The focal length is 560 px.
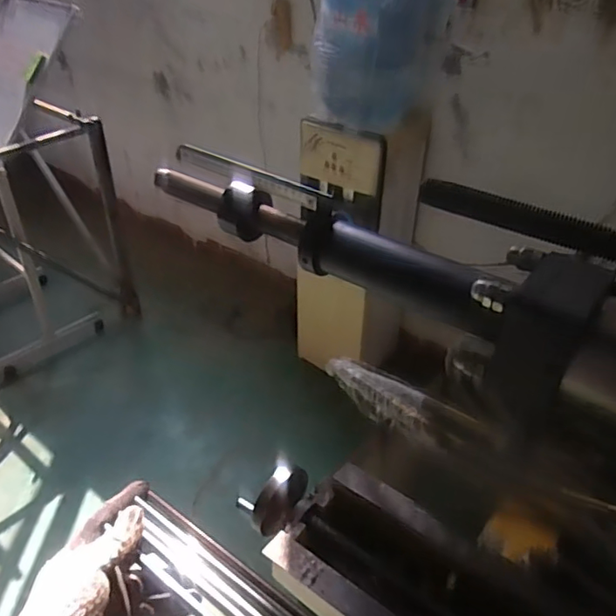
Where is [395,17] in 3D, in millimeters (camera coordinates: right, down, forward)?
(233, -771, 1544)

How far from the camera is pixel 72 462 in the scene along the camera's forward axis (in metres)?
1.875

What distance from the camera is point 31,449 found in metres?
1.913

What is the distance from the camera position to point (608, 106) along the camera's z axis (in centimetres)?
159.9

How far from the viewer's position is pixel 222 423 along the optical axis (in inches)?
79.77

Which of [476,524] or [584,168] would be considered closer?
[476,524]

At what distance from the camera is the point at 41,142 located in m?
2.095

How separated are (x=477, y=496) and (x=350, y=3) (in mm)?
1307

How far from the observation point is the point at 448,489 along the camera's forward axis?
4.001 ft

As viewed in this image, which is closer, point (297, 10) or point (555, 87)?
point (555, 87)

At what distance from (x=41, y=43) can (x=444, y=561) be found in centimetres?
206.6

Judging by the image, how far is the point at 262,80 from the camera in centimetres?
215.1

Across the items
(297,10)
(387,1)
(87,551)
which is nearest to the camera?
(87,551)

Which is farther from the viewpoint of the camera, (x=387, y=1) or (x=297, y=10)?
(x=297, y=10)

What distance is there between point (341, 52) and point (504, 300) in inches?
53.94

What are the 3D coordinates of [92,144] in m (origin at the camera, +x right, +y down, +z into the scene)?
(-0.825, -0.623, 2.180)

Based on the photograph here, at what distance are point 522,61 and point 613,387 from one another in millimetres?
1491

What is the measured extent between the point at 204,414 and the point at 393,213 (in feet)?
3.236

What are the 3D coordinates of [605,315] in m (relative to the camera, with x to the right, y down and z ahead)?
(0.244, 0.007, 0.461)

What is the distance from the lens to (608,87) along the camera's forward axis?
1586 mm

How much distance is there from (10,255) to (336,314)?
1.290 metres

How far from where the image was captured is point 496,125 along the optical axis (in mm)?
1793

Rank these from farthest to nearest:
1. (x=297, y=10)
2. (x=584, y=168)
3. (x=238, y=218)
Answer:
(x=297, y=10) → (x=584, y=168) → (x=238, y=218)
